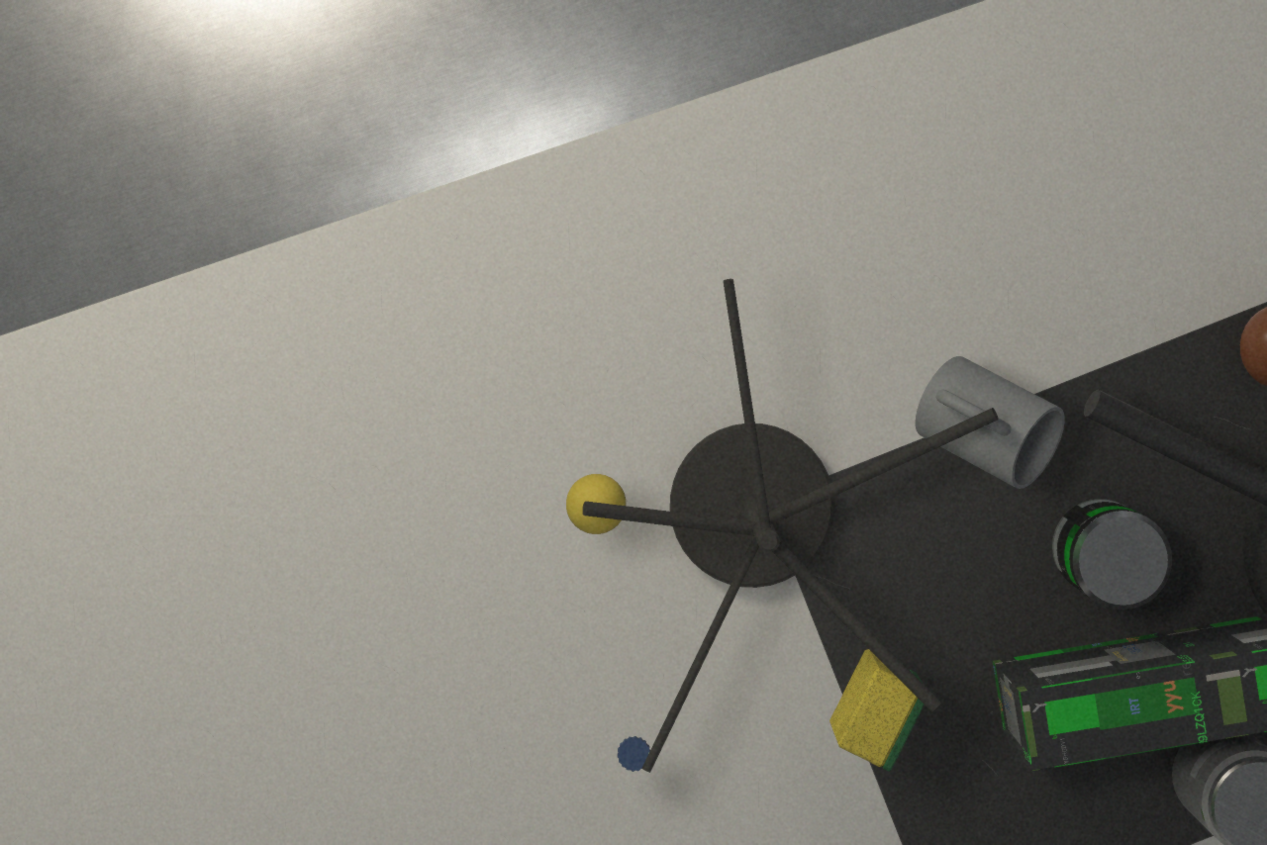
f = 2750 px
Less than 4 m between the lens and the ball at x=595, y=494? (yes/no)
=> Yes
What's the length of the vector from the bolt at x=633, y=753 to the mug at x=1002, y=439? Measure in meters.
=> About 0.35 m
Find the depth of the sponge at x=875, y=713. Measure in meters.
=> About 1.89 m
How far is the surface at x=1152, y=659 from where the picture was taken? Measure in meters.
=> About 2.04 m
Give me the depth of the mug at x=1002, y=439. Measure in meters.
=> About 1.98 m
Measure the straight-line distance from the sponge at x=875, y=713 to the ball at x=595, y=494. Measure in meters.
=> About 0.25 m
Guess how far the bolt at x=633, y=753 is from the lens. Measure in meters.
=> About 1.94 m
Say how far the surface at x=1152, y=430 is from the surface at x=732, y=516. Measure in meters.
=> About 0.33 m
